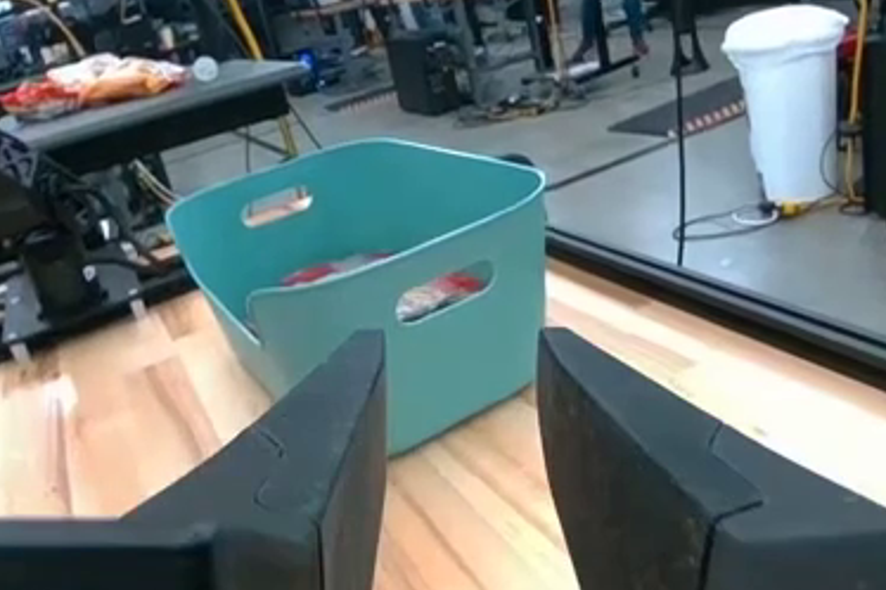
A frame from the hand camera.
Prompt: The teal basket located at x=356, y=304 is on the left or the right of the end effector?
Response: left

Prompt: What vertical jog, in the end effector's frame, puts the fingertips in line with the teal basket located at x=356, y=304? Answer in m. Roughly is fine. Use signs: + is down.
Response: 0.11

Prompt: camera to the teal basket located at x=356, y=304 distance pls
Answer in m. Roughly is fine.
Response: 0.37

